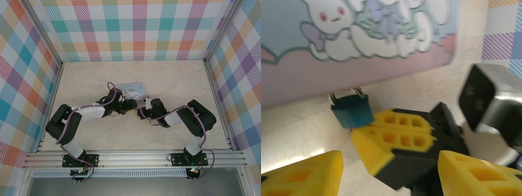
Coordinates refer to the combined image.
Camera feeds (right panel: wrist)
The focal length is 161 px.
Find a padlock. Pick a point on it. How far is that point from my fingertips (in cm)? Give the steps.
Where the fingertips would meet: at (390, 159), depth ≈ 9.3 cm
Padlock: at (353, 111), depth ≈ 10.2 cm
Ahead = object depth - fingertip depth = 10.2 - 9.3 = 0.9 cm
Right of the fingertips ≈ -2.4 cm
Down from the fingertips ≈ -2.7 cm
Straight-line distance = sqrt(ahead^2 + right^2 + down^2) = sqrt(0.9^2 + (-2.4)^2 + (-2.7)^2) = 3.7 cm
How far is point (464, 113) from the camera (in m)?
0.13
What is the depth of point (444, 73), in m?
0.31
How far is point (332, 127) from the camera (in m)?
0.14
